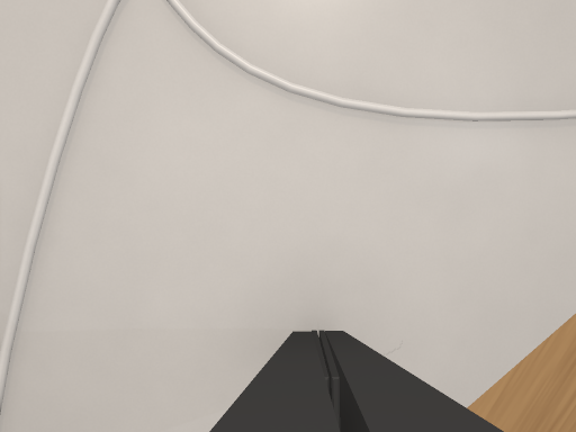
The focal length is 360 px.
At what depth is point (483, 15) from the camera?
13.0 cm

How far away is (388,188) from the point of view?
13.4cm

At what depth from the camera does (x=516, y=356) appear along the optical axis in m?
0.145

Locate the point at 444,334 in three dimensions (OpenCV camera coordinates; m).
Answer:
(0.062, 0.047, 0.141)

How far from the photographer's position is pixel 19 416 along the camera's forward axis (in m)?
0.130

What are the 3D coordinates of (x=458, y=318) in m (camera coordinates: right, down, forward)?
(0.067, 0.040, 0.141)

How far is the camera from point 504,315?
143 mm

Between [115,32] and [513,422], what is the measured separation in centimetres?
21.2

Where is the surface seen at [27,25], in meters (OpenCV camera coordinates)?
(-0.085, -0.062, 0.117)

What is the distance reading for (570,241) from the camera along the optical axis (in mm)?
142

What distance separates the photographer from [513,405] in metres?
0.148

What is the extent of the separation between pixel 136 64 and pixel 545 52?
0.147m

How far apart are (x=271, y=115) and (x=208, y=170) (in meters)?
0.030

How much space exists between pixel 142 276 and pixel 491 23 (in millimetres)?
156

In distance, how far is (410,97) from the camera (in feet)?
0.429

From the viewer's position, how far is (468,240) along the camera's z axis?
13.8 cm
